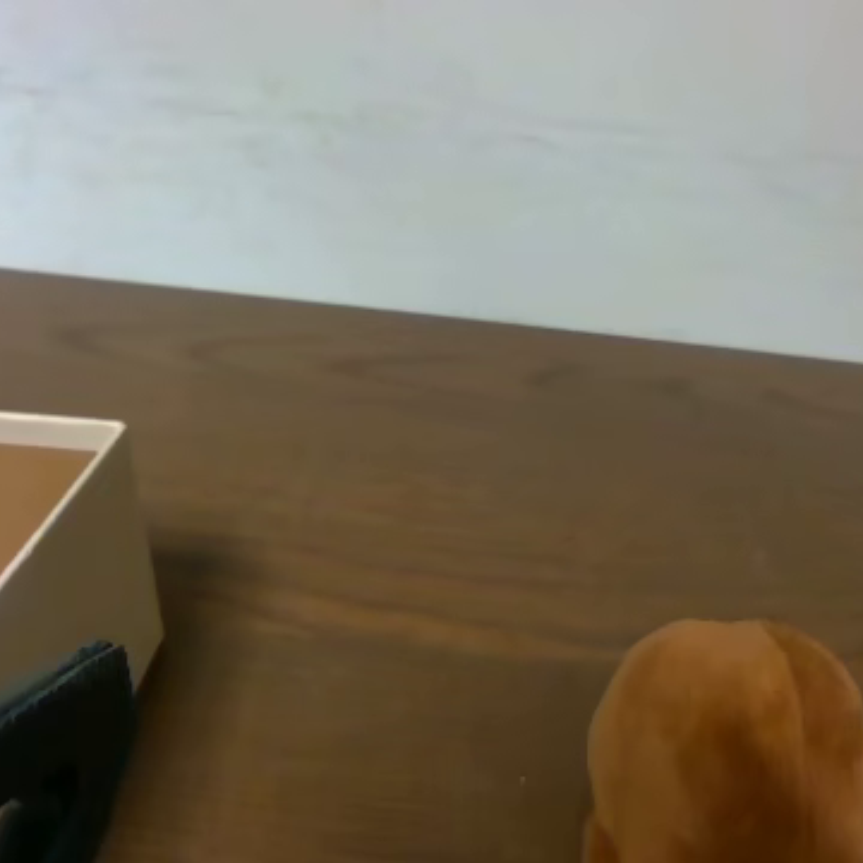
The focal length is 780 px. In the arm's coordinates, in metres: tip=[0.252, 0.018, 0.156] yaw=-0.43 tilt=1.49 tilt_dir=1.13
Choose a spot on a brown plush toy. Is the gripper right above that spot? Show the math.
Brown plush toy: pixel (729, 741)
Spot straight below the gripper: below the image
Error right in the image ≈ 0.065 m
Error up in the image ≈ 0.069 m
Image right, in the arm's axes = (cos(yaw), sin(yaw)) = (cos(-0.43), sin(-0.43)) = (0.909, -0.417)
Image up, in the arm's axes = (-sin(yaw), cos(yaw)) = (0.417, 0.909)
Move = error right * image right + error up * image up = 0.065 * (0.909, -0.417) + 0.069 * (0.417, 0.909) = (0.088, 0.036) m
Target = tip + move = (0.252, 0.018) + (0.088, 0.036) = (0.340, 0.054) m
Distance to move = sqrt(0.088^2 + 0.036^2) = 0.095 m
Lined up (within 0.02 m)? 0.095 >= 0.02, so no
